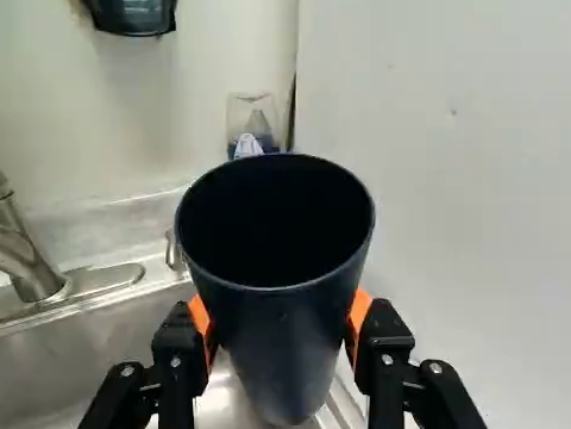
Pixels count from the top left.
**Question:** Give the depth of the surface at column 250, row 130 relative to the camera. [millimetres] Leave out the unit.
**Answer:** 465

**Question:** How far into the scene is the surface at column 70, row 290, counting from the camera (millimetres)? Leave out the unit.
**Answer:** 390

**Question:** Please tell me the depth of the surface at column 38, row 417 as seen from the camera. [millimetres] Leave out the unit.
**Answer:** 384

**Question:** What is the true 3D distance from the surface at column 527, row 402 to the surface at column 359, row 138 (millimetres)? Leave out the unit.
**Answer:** 296

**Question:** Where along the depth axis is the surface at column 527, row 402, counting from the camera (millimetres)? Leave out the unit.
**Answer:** 218

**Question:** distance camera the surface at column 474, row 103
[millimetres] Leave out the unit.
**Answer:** 226

